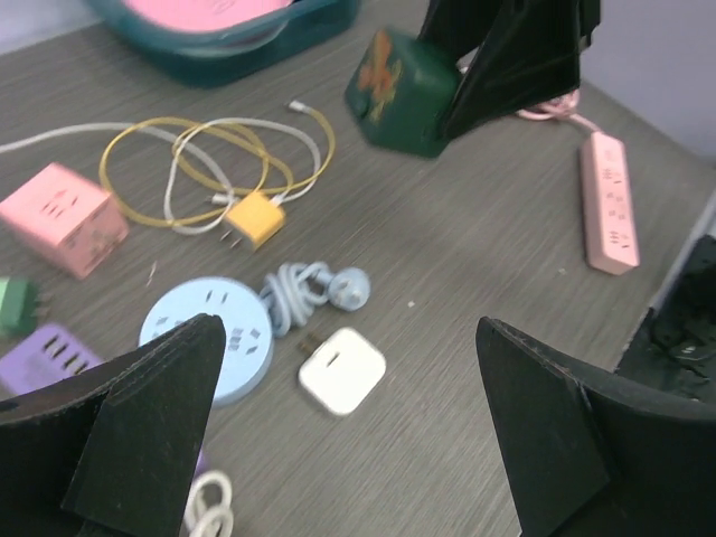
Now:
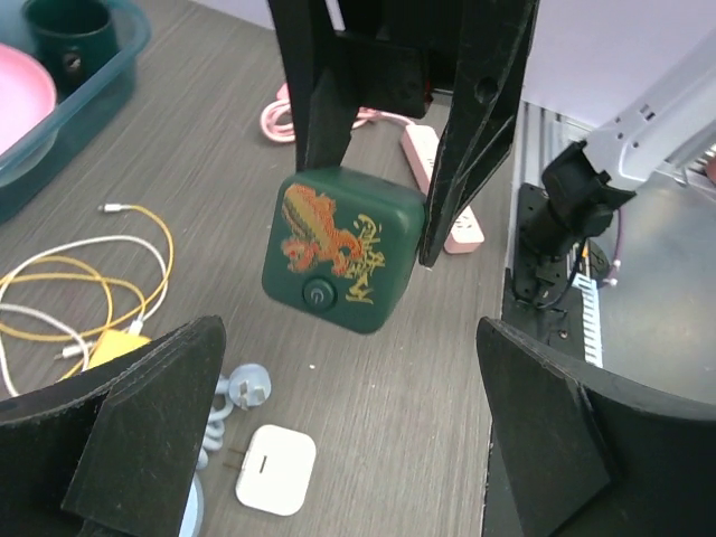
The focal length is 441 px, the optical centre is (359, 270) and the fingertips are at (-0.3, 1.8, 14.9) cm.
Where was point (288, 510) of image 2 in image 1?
[337, 409]
